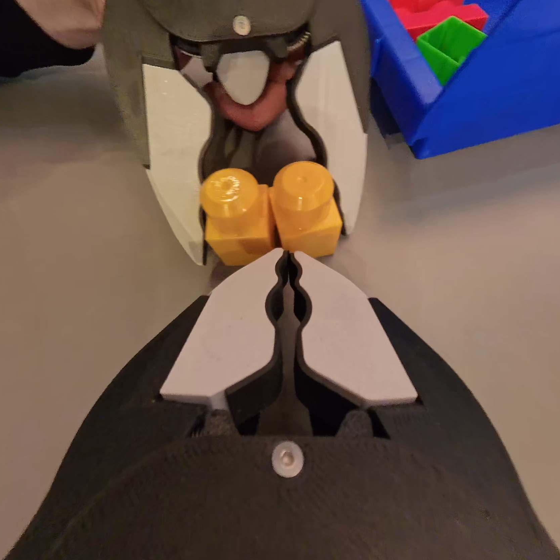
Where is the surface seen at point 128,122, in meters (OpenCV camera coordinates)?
(-0.064, -0.067, 0.115)

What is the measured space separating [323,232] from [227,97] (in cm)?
9.8

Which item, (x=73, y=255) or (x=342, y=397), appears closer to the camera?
(x=342, y=397)

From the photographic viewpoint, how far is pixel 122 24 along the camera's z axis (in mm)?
101

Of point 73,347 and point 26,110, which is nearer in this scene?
point 73,347

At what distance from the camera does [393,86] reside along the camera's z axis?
6.06 inches

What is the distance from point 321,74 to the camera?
118mm

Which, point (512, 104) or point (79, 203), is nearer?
point (512, 104)

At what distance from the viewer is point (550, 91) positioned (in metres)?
0.140

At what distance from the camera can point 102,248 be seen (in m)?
0.183

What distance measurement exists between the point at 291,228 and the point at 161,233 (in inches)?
3.87

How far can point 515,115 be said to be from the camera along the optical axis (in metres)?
0.154

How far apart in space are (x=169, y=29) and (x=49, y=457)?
8.19 inches

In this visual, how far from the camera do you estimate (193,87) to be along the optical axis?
0.113 m

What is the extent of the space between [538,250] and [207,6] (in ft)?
0.682

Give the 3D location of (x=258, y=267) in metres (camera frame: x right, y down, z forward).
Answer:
(-0.008, -0.006, 0.112)

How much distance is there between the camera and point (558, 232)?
15.7 centimetres

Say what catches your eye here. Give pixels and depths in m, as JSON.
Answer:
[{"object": "blue bin", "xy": [524, 86], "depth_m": 0.131}, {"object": "grey table", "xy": [69, 295], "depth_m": 0.175}]
